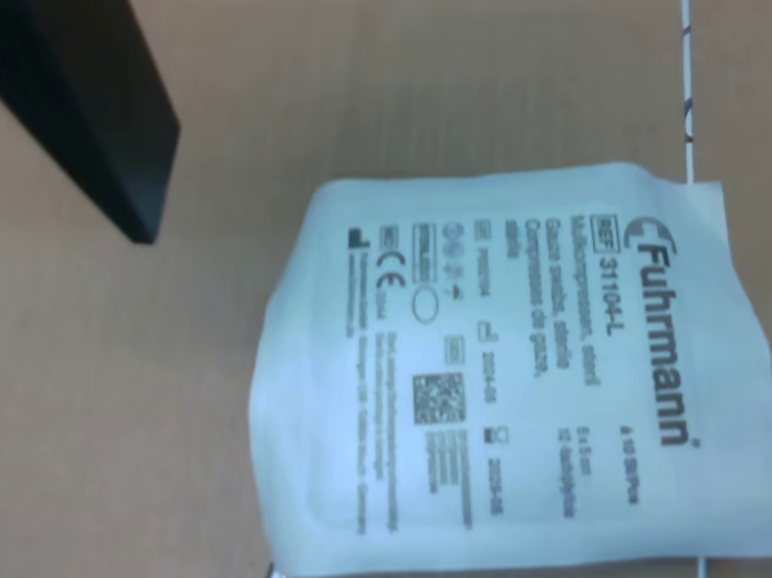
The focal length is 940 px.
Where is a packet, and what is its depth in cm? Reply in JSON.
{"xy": [532, 370], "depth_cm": 15.6}
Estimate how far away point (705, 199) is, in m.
0.179
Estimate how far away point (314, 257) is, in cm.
16.8
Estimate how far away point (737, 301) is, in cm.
16.7
